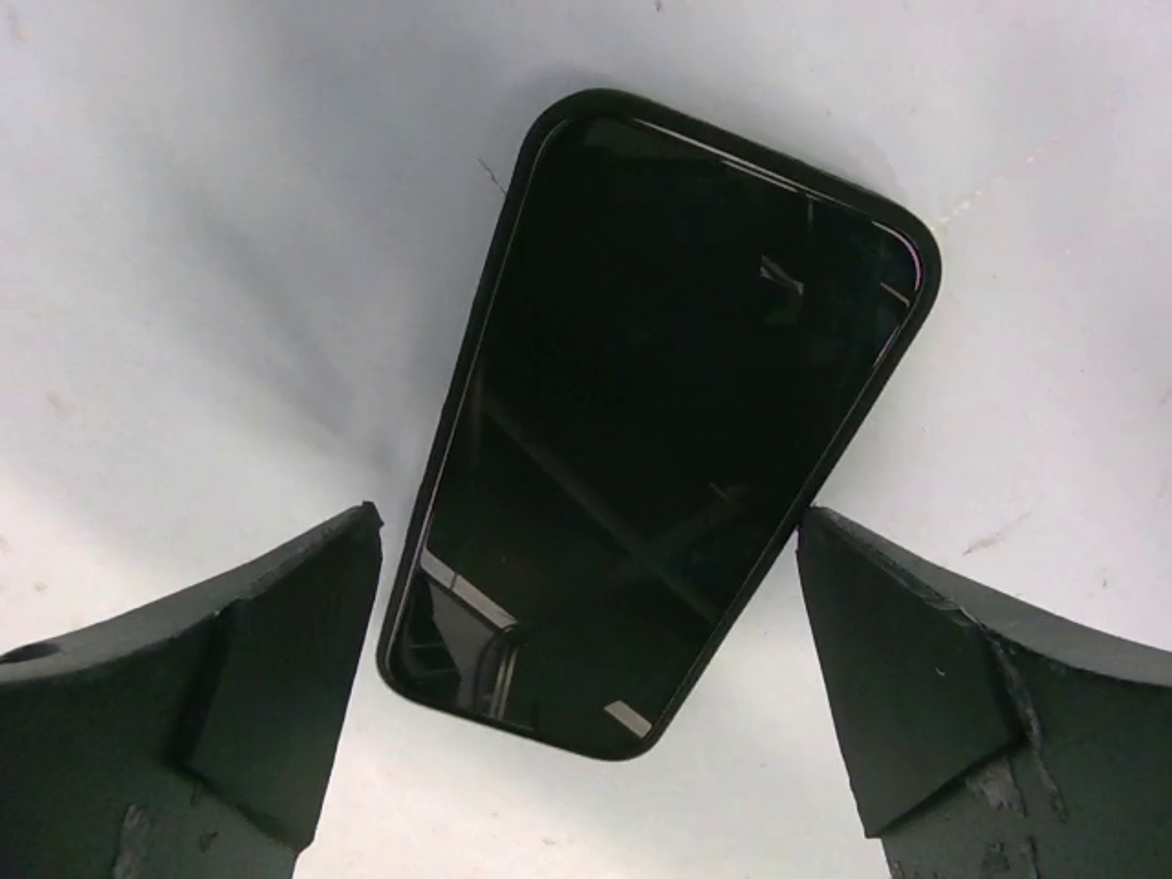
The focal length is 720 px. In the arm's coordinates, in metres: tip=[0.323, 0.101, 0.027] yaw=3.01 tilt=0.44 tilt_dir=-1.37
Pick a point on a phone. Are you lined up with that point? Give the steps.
Phone: at (669, 422)
Where the gripper would land: (593, 509)
Offset right in the picture ≈ 0.015 m
Offset up in the picture ≈ 0.021 m
Picture right, in the arm's axes = (cos(yaw), sin(yaw)) = (cos(3.01), sin(3.01)) = (-0.991, 0.131)
Picture up, in the arm's axes = (-sin(yaw), cos(yaw)) = (-0.131, -0.991)
Move = offset right * picture right + offset up * picture up = 0.015 * (-0.991, 0.131) + 0.021 * (-0.131, -0.991) = (-0.018, -0.019) m
Target = tip + move = (0.323, 0.101) + (-0.018, -0.019) = (0.305, 0.082) m
Length of the move = sqrt((-0.018)^2 + (-0.019)^2) = 0.026 m
Lined up (within 0.02 m)? 0.026 >= 0.02, so no
